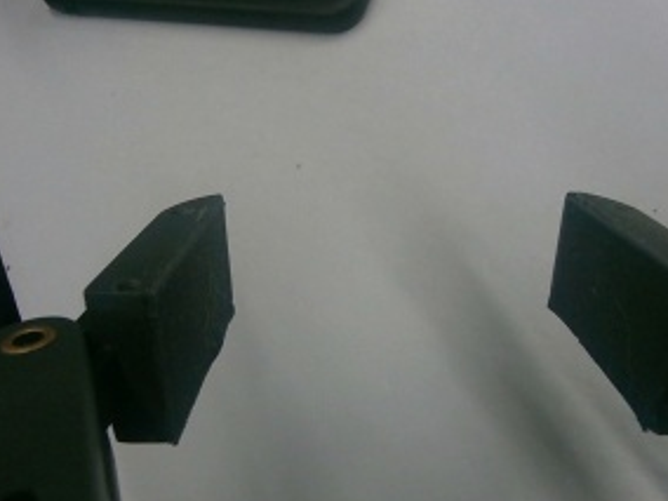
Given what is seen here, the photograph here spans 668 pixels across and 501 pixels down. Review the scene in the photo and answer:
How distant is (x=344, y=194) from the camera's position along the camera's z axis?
0.169 meters

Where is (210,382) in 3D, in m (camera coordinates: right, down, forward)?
(-0.037, 0.040, 0.159)

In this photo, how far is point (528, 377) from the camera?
134mm

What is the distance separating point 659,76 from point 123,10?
0.219 metres

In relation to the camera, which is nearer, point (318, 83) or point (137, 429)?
point (137, 429)

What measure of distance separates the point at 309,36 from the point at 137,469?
16.3 cm

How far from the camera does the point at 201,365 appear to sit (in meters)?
0.087

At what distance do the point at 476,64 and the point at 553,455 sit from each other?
125 mm

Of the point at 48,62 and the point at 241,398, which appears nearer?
the point at 241,398

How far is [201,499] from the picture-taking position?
14.7cm

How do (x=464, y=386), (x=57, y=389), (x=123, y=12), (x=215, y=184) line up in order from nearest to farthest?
(x=57, y=389) < (x=464, y=386) < (x=215, y=184) < (x=123, y=12)

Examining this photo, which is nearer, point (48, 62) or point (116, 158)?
point (116, 158)

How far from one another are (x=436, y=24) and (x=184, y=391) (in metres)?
0.159

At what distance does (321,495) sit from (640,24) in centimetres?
17.6

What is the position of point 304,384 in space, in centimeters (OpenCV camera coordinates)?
(-0.8, 3.9, 15.0)

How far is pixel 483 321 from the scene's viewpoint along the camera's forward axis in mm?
143

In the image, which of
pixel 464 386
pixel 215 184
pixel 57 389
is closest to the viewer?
pixel 57 389

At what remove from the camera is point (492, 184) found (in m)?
0.156

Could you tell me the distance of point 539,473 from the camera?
4.94 inches

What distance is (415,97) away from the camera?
175 millimetres

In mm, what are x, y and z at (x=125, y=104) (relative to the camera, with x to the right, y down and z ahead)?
(-85, -60, 213)

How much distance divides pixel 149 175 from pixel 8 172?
2.73 inches

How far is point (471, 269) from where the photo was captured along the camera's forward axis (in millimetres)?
149
